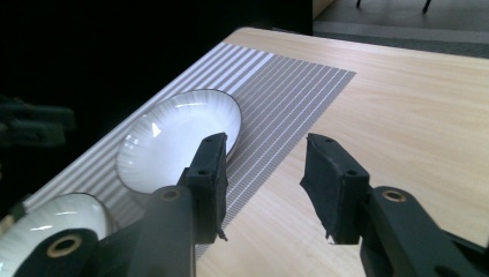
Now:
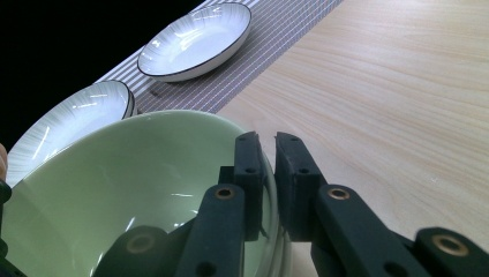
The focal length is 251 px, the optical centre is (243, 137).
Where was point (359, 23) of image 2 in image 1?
[357, 134]
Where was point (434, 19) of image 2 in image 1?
[435, 142]
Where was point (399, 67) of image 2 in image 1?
hidden
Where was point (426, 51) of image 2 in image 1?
[435, 188]
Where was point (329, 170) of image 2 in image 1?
out of view
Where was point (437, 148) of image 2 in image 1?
out of view
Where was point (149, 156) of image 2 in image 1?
out of view
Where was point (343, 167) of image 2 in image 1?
out of view
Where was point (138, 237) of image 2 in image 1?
on the gripper
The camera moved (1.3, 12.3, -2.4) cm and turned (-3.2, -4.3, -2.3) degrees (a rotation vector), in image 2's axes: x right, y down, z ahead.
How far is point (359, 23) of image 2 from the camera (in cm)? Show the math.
In image 1: (357, 134)
Lens distortion: small
With the camera's turn undone = (357, 134) rotated by (3.2, 4.3, 2.3) degrees = (381, 125)
Disparity in y = 125 - 23 = 102 px
Pixels from centre = 125 - 137 = -12 px
Depth = (focal length × move down - pixels from centre × move ahead) / disparity = (251 × 12.3 - (-12) × (-2.4)) / 102 = (3087.3 - 28.8) / 102 = 3058.5 / 102 = 30.0 cm
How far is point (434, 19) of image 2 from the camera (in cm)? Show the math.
In image 1: (435, 142)
Lens distortion: small
With the camera's turn undone = (435, 142) rotated by (3.2, 4.3, 2.3) degrees = (467, 136)
Disparity in y = 136 - 19 = 117 px
Pixels from centre = 136 - 137 = -1 px
Depth = (focal length × move down - pixels from centre × move ahead) / disparity = (251 × 12.3 - (-1) × (-2.4)) / 117 = (3087.3 - 2.4) / 117 = 3084.9 / 117 = 26.4 cm
